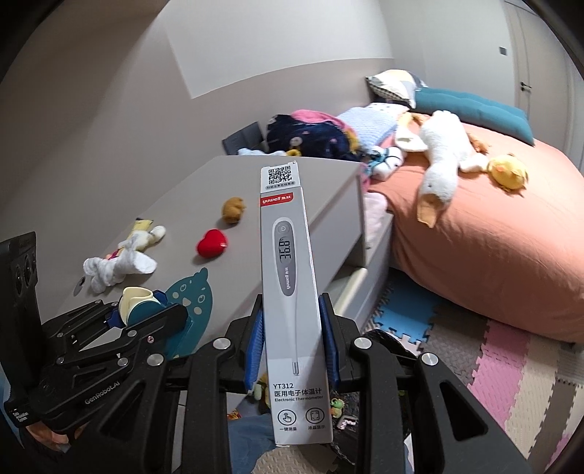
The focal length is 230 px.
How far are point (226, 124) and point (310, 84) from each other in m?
0.546

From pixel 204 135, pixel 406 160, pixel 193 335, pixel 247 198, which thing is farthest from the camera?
pixel 406 160

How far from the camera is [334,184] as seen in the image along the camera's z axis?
1.209 feet

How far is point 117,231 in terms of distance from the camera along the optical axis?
0.488 m

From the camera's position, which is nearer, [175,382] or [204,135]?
[175,382]

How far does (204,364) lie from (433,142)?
1.060 m

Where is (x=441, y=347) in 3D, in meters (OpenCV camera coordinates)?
(0.625, 0.430, 0.722)

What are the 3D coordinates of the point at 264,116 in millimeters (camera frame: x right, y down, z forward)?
(-114, -506, 771)

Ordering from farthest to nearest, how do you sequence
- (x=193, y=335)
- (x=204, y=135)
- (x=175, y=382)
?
(x=204, y=135) > (x=193, y=335) > (x=175, y=382)

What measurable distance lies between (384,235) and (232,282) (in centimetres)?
58.6

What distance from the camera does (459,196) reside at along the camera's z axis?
0.648m

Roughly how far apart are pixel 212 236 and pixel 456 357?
99.6cm

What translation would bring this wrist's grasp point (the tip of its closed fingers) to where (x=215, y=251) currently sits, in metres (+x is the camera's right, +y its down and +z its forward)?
(-0.110, -0.029, 0.176)

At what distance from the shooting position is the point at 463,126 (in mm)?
1072

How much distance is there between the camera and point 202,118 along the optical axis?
0.587 meters

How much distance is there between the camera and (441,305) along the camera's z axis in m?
0.850

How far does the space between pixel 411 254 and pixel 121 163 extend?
1.016 metres

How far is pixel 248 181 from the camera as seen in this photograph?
18.13 inches

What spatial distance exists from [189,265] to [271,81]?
31.75 inches

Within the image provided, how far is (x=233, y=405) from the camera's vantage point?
29.7 cm

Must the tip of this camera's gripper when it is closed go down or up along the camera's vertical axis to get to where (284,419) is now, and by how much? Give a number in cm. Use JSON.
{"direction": "down", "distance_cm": 3.7}

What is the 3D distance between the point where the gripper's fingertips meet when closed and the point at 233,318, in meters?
0.140

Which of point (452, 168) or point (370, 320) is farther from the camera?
point (370, 320)

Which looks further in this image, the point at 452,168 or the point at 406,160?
the point at 406,160

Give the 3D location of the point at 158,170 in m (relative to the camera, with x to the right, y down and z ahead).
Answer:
(-0.390, -0.220, 0.539)

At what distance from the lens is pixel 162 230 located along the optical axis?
0.391 meters

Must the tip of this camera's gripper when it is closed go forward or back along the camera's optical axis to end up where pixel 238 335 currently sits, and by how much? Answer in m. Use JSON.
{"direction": "back", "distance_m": 0.041}
